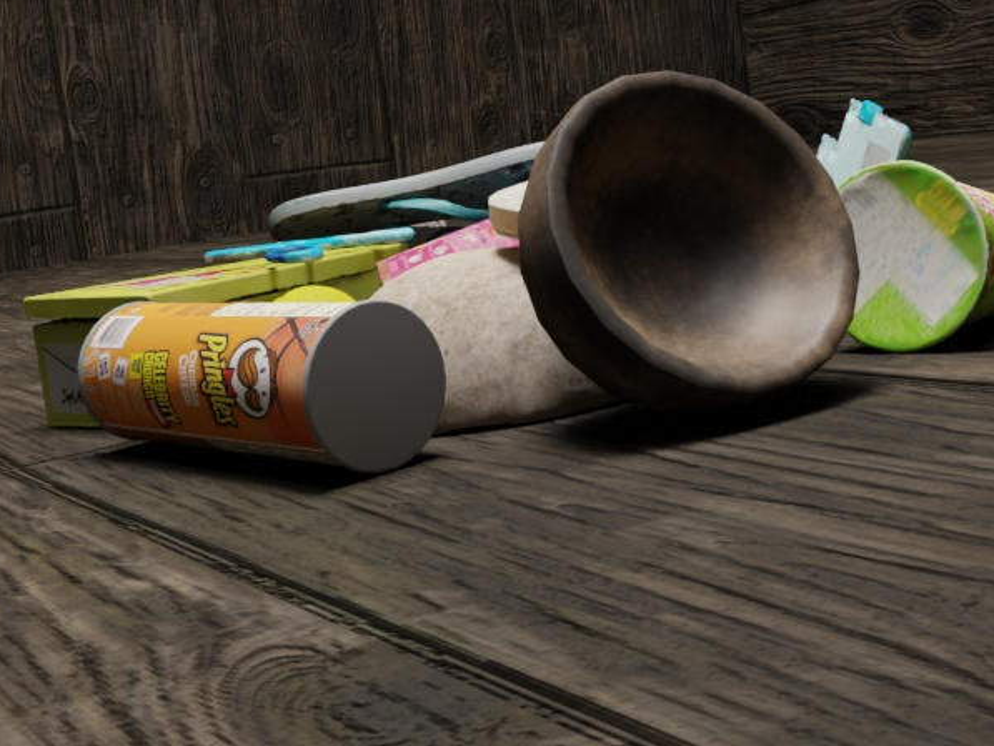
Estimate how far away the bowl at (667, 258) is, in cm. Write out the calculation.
Opposite edges: (517, 237), (854, 237)
Real size parallel to the image plane ≈ 15.7 cm
Size in pixels = 854 - 517 = 337 px
Focal length ≈ 1530 px
Depth = focal length * real size / size in pixels = 1530 * 15.7 / 337 = 71.3 cm
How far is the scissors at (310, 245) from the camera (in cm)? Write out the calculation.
Opposite edges: (204, 259), (415, 234)
Real size parallel to the image plane ≈ 13.4 cm
Size in pixels = sqrt((415 - 204)^2 + (259 - 234)^2) = 212 px
Depth = focal length * real size / size in pixels = 1530 * 13.4 / 212 = 96.7 cm
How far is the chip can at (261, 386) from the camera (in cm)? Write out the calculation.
Opposite edges: (83, 342), (446, 395)
Real size parallel to the image plane ≈ 17.8 cm
Size in pixels = sqrt((446 - 83)^2 + (395 - 342)^2) = 367 px
Depth = focal length * real size / size in pixels = 1530 * 17.8 / 367 = 74.2 cm
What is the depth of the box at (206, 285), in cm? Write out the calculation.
Opposite edges: (32, 331), (404, 246)
Real size parallel to the image plane ≈ 24.0 cm
Size in pixels = sqrt((404 - 32)^2 + (331 - 246)^2) = 382 px
Depth = focal length * real size / size in pixels = 1530 * 24.0 / 382 = 96.1 cm
